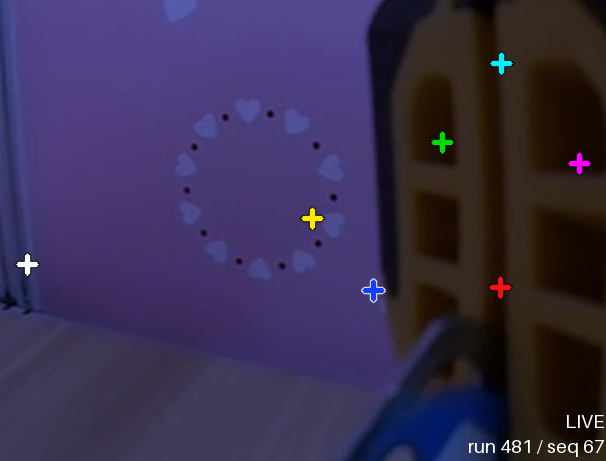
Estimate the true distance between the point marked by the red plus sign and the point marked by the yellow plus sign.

~0.624 m.

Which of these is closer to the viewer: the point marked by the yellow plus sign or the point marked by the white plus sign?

The point marked by the yellow plus sign.

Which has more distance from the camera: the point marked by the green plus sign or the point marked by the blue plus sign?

The point marked by the blue plus sign.

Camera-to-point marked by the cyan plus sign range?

~0.070 m.

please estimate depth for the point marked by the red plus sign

~0.077 m.

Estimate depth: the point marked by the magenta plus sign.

~0.066 m.

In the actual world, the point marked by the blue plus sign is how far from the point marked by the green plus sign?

~0.615 m.

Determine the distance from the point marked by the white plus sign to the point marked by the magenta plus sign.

~0.826 m.

